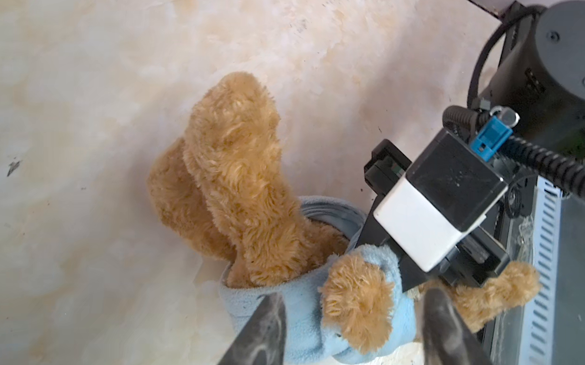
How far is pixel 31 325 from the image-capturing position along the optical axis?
0.979 ft

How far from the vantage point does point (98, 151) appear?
34.3cm

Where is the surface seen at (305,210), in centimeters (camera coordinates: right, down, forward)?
(1.2, 1.8, 25.1)

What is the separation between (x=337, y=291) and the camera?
0.172 m

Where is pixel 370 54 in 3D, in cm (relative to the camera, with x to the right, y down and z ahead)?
(11.3, -17.3, 42.5)

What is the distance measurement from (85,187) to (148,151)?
57mm

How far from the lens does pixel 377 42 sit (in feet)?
1.421

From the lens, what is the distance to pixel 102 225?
32.4 cm

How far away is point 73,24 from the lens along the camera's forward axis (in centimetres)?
38.2

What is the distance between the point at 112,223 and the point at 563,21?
1.202 ft

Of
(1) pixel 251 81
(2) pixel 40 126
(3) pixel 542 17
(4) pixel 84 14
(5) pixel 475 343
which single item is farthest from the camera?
(4) pixel 84 14

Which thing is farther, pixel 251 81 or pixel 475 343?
pixel 251 81

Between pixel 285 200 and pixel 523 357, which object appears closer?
pixel 285 200

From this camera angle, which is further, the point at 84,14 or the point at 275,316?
the point at 84,14

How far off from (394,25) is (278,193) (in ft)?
1.229

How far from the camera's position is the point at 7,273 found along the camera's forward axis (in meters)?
0.307

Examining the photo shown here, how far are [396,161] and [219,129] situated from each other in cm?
11.1

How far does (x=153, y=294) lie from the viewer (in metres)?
0.311

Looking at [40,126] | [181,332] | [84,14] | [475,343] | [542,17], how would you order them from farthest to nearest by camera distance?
[84,14] → [40,126] → [181,332] → [542,17] → [475,343]

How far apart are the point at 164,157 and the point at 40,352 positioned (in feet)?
0.531

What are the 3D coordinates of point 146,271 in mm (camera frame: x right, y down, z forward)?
(-121, 68, 316)

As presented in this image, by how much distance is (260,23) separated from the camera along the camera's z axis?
41.6 cm
